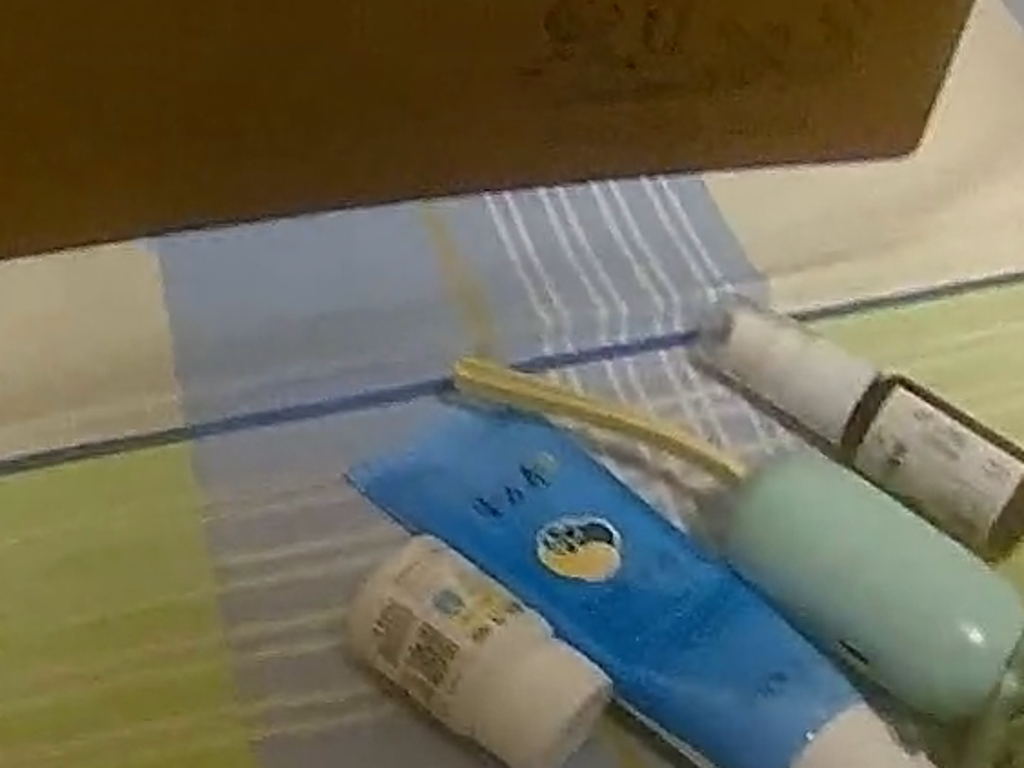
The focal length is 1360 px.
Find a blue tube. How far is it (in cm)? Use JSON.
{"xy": [699, 654], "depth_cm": 26.0}
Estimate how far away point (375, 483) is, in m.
0.299
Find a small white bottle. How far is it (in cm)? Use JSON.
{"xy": [435, 628], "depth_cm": 25.2}
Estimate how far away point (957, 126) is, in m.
0.381
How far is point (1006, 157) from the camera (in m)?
0.374
